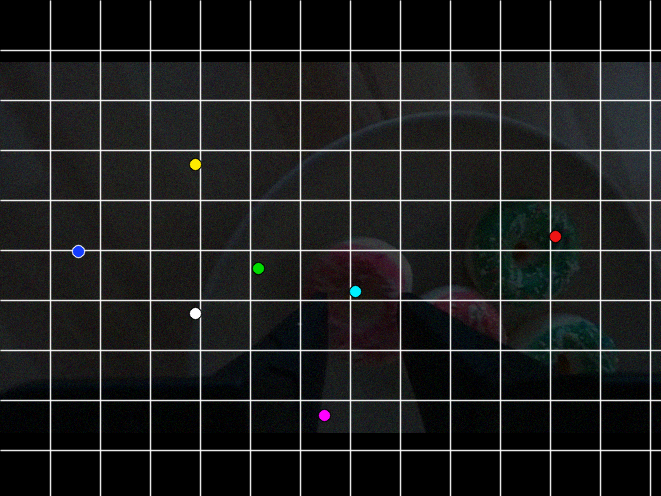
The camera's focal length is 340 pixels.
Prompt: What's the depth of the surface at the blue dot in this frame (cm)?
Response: roughly 13.6 centimetres

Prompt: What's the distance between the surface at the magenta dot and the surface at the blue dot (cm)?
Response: roughly 12.5 centimetres

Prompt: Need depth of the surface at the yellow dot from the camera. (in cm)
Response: roughly 14.1 centimetres

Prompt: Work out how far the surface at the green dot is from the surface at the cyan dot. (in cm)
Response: roughly 3.8 centimetres

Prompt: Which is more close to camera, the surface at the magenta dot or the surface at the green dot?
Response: the surface at the green dot

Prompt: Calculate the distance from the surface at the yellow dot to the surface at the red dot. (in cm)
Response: roughly 15.5 centimetres

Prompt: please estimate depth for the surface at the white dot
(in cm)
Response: roughly 14.6 centimetres

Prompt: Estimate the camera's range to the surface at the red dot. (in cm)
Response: roughly 13.9 centimetres

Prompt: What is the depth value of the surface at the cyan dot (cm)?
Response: roughly 12.7 centimetres

